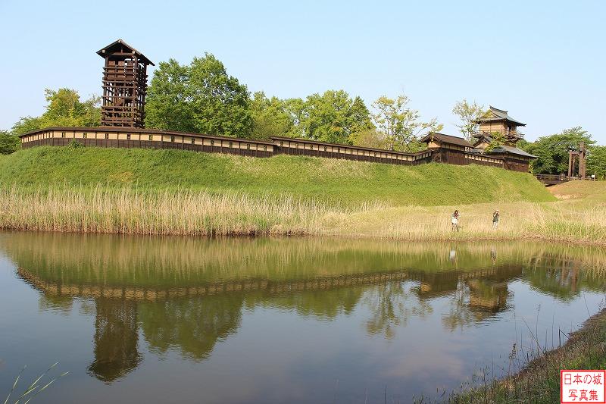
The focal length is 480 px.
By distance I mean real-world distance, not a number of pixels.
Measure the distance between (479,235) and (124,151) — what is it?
83.4ft

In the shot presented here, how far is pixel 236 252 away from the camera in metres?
20.1

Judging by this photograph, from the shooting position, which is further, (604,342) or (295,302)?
(295,302)

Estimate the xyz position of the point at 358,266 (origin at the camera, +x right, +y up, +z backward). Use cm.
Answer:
(210, -243, -1811)

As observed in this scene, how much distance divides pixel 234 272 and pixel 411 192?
28.1 m

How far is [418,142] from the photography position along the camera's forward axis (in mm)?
58000

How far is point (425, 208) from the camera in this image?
33.1 meters

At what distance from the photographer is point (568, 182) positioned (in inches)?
2427

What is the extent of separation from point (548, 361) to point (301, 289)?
7900mm

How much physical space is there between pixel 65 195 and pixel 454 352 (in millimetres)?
22463

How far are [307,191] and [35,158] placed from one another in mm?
19240

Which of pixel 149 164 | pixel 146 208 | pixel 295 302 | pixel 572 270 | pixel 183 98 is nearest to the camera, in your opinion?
pixel 295 302

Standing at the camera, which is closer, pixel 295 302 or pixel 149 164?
pixel 295 302

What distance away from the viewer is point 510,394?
620cm

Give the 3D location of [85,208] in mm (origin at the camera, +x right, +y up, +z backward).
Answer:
(-10547, -294, -23281)

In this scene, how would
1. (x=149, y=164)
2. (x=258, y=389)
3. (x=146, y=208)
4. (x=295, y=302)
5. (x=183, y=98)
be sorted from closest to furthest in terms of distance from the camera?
(x=258, y=389) < (x=295, y=302) < (x=146, y=208) < (x=149, y=164) < (x=183, y=98)

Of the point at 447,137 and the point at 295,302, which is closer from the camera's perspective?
the point at 295,302

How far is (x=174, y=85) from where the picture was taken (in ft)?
160

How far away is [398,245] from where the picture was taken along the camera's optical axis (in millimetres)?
23141

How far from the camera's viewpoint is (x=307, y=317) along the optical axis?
11.6m

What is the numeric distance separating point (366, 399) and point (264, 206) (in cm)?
1963

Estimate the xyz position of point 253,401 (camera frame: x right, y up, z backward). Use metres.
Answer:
(-0.74, -2.96, -7.12)

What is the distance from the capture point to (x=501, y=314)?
476 inches
